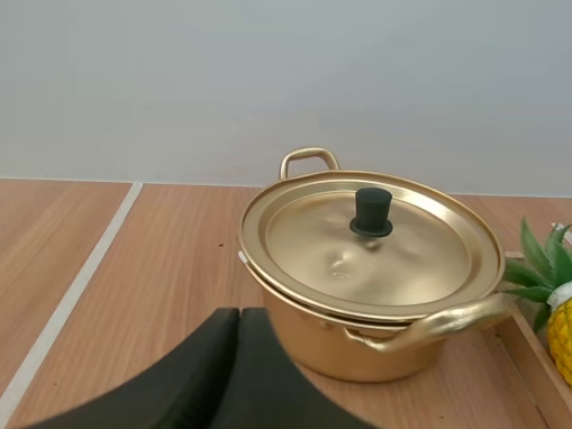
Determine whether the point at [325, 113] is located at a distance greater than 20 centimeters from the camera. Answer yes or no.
yes

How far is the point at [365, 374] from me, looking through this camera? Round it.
26 centimeters

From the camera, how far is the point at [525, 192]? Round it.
51 centimeters

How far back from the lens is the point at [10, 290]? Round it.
34 centimeters

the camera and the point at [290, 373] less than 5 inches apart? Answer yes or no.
yes

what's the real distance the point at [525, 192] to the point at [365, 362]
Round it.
36 centimeters

